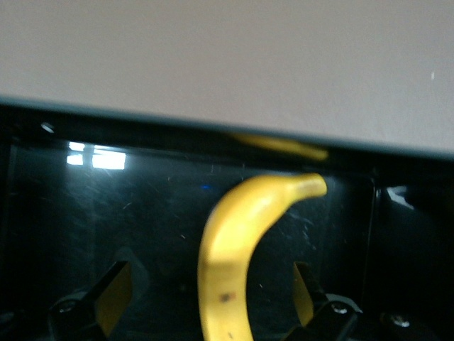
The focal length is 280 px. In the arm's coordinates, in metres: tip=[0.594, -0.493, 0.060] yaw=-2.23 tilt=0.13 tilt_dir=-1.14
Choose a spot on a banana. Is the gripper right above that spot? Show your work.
Banana: pixel (245, 213)
Going straight down, the gripper lands at: (212, 266)
Error right in the picture ≈ 0.024 m
Error up in the picture ≈ 0.035 m
Picture right, in the arm's axes = (cos(yaw), sin(yaw)) = (cos(-2.23), sin(-2.23)) = (-0.612, -0.790)
Picture up, in the arm's axes = (-sin(yaw), cos(yaw)) = (0.790, -0.612)
Move = error right × picture right + error up × picture up = 0.024 × (-0.612, -0.790) + 0.035 × (0.790, -0.612) = (0.013, -0.040) m
Target = tip + move = (0.594, -0.493) + (0.013, -0.040) = (0.607, -0.533) m
Length of the move = √(0.013² + (-0.040)²) = 0.042 m
Lined up (within 0.02 m)? 0.042 ≥ 0.02, so no
